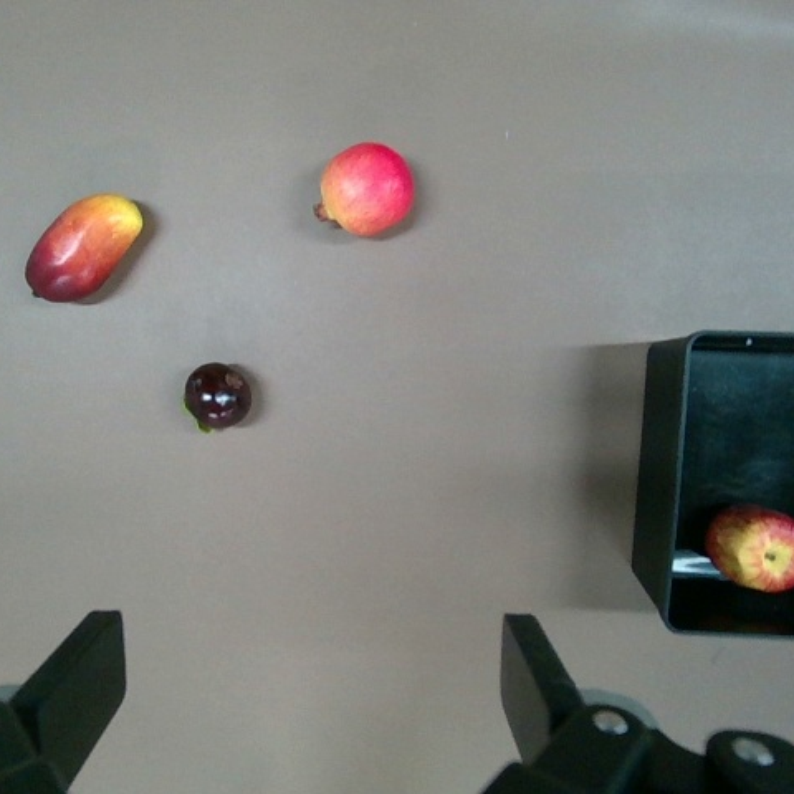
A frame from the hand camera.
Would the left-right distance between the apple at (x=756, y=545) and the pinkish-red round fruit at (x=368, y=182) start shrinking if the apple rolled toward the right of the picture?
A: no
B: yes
A: no

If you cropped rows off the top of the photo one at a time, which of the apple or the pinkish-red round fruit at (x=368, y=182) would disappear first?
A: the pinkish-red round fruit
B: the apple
A: the pinkish-red round fruit

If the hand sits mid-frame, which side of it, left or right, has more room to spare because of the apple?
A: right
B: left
B: left

